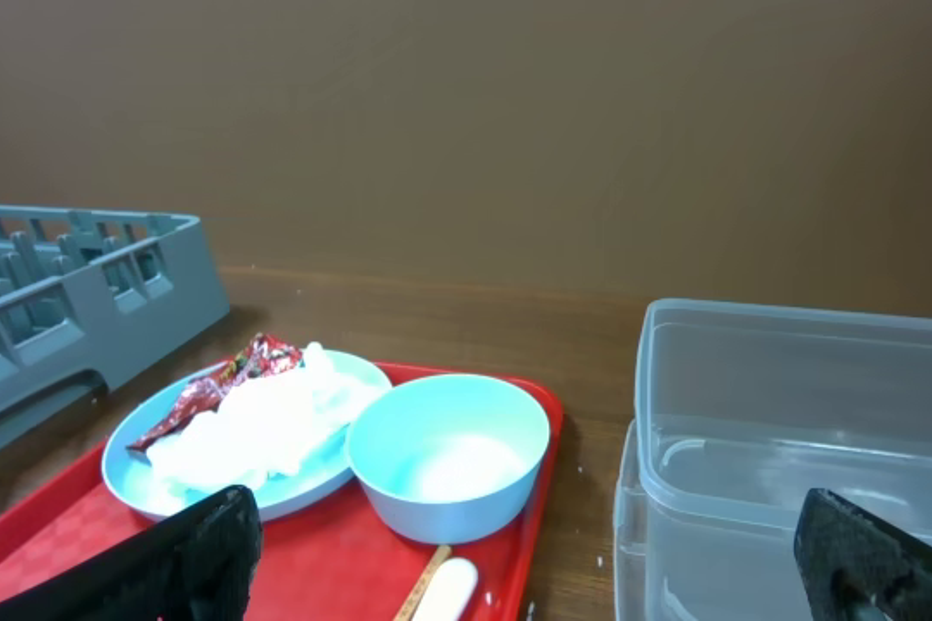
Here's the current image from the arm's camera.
1. Should the TCP slide left or right to align with the light blue bowl at (447, 442)?
left
2. Quick check: fingertips to the light blue bowl at (447, 442), along the approach axis, how far, in cm?
24.0
3. Say whether the pale blue plate at (285, 494) is left of the gripper. (Y/N)
Y
4. After a 30 cm push forward along its pointing axis, is the end effector still shy of the pale blue plate at (285, 494)? (Y/N)
N
